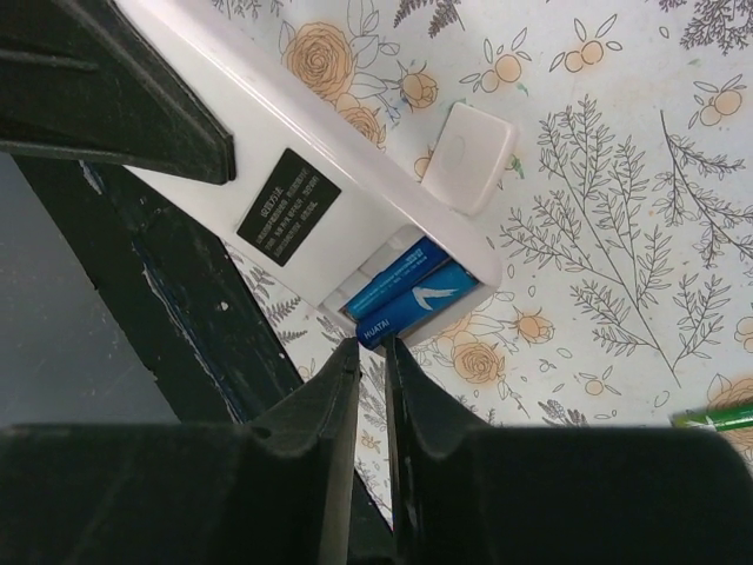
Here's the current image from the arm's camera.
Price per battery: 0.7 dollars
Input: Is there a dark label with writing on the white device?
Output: Yes, there is.
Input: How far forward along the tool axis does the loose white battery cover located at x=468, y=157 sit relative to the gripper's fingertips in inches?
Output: 4.6in
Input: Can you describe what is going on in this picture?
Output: Black gripper fingers are close to a white handheld device with an open compartment, lying over a cloth printed with flowers and leaves. Two blue batteries are in the compartment, and a small white cover lies beside the device. Part of a green object shows at the right edge, and there is a dark grey area on the left.
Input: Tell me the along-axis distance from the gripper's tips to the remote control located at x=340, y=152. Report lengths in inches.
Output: 0.6in
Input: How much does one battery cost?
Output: 0.7 dollars
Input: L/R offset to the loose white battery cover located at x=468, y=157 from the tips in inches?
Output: Right 1.8in
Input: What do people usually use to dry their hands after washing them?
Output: A towel
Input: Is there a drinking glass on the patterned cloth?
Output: No, there isn't.
